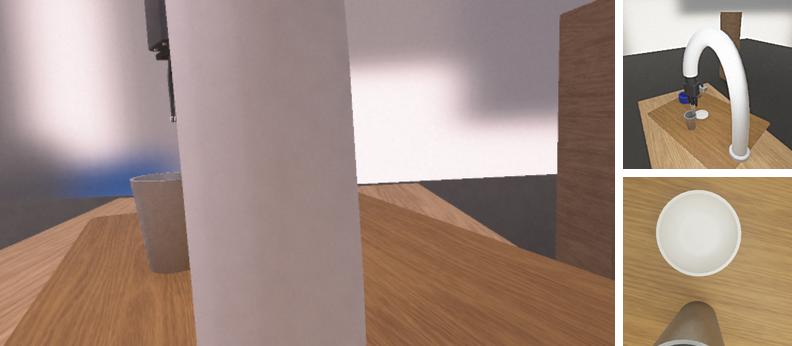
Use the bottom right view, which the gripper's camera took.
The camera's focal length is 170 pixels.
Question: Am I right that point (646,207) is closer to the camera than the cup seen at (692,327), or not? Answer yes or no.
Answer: no

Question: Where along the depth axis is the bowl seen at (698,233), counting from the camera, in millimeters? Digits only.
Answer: 177

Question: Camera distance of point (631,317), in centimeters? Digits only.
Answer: 19.9

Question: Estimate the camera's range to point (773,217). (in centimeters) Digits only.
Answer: 17.5

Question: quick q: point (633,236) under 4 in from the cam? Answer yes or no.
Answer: no

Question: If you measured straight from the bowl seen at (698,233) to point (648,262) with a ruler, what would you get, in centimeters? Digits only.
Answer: 6.5

